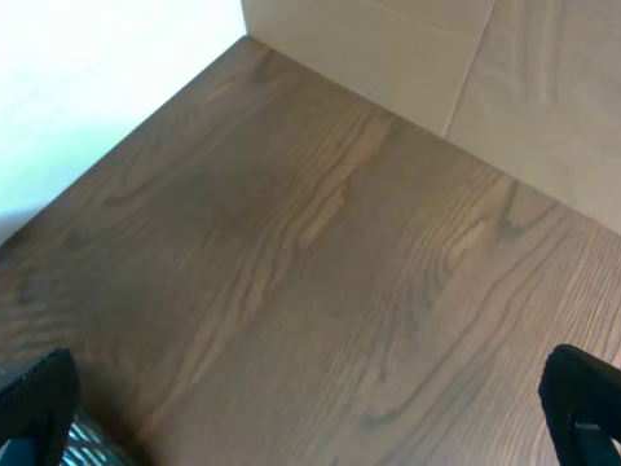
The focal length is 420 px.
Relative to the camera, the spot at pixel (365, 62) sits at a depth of 25 inches.
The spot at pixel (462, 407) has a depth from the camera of 19 inches.
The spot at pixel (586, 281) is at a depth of 21 inches.
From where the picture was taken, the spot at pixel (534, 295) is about 21 inches away.
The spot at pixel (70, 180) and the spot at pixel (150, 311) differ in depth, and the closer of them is the spot at pixel (150, 311).
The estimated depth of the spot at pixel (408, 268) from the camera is 22 inches.
